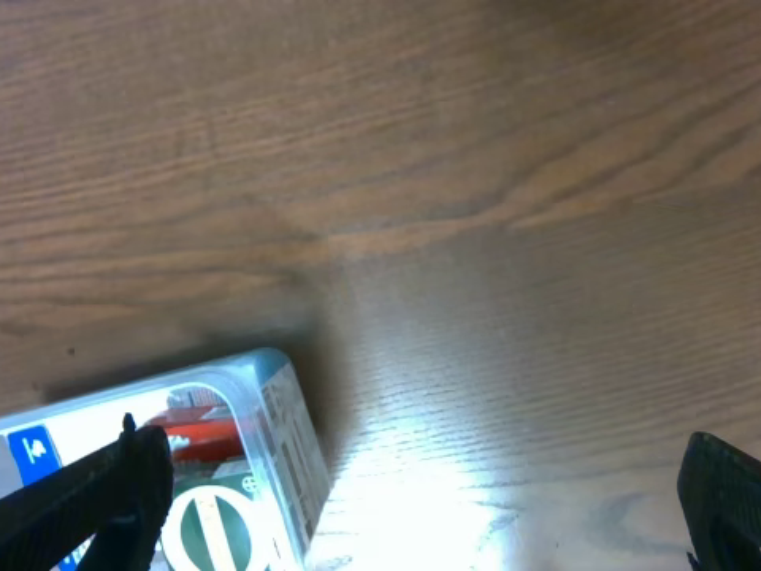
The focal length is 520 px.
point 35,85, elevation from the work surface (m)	0.00
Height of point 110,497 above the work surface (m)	0.25
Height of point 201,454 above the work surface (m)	0.06
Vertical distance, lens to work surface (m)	0.32
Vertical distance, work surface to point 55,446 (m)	0.03
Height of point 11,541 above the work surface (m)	0.26
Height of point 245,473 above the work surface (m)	0.08
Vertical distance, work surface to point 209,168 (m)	0.00
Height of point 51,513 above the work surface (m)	0.26
